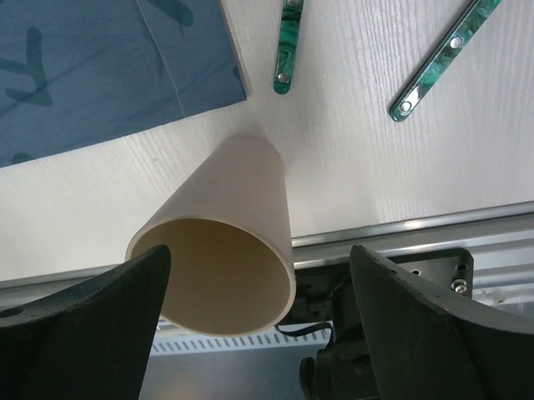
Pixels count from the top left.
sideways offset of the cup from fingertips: 19 mm to the left
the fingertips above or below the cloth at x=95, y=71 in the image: below
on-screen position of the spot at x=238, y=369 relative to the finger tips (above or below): below
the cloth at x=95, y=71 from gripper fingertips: 187 mm
